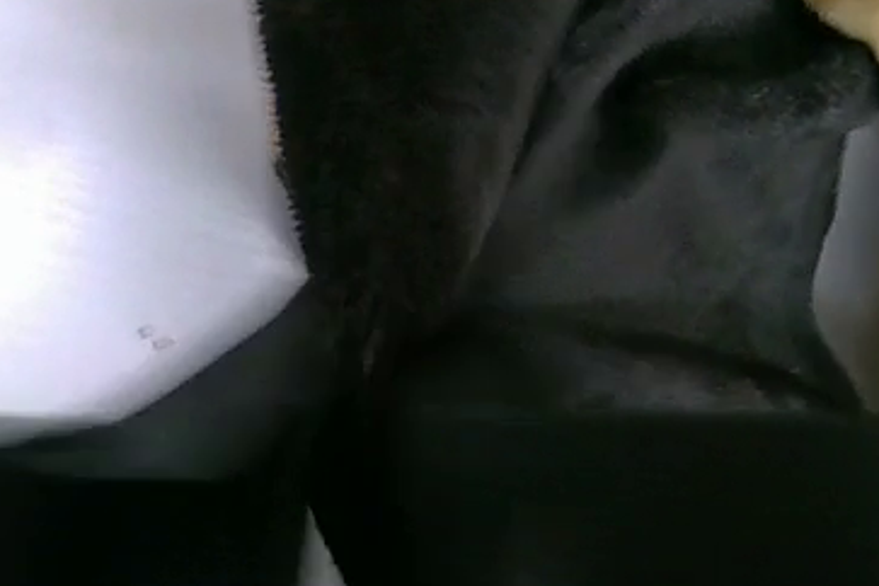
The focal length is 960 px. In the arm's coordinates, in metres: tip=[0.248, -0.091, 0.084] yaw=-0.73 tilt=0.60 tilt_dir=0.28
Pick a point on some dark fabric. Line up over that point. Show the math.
Dark fabric: at (470, 61)
Going straight down, the gripper lands at: (284, 125)
Offset right in the picture ≈ 0.026 m
Offset up in the picture ≈ 0.025 m
Picture right, in the arm's axes = (cos(yaw), sin(yaw)) = (cos(-0.73), sin(-0.73)) = (0.745, -0.667)
Picture up, in the arm's axes = (-sin(yaw), cos(yaw)) = (0.667, 0.745)
Move = offset right × picture right + offset up × picture up = 0.026 × (0.745, -0.667) + 0.025 × (0.667, 0.745) = (0.036, 0.001) m
Target = tip + move = (0.248, -0.091) + (0.036, 0.001) = (0.284, -0.090) m
Length of the move = √(0.036² + 0.001²) = 0.036 m
Lined up to begin with (within 0.02 m)? 0.036 ≥ 0.02, so no
